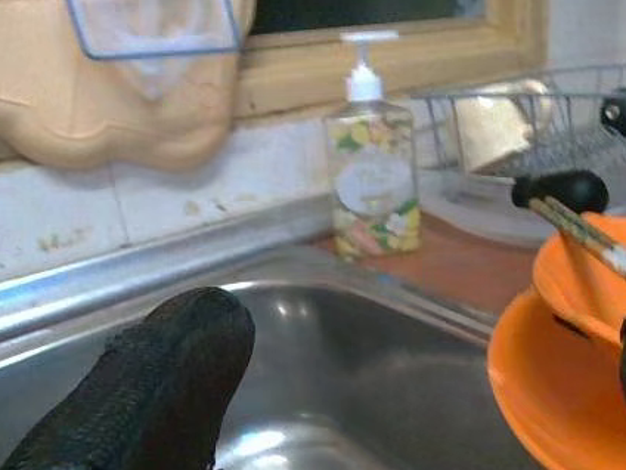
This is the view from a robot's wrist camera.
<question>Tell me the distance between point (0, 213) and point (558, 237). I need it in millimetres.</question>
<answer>405</answer>
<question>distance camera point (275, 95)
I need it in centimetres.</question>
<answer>59.0</answer>
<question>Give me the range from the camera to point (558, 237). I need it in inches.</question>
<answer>11.9</answer>
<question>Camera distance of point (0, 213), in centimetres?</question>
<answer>47.9</answer>
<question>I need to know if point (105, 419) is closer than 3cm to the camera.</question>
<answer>No</answer>
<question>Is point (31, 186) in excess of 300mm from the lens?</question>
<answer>Yes</answer>
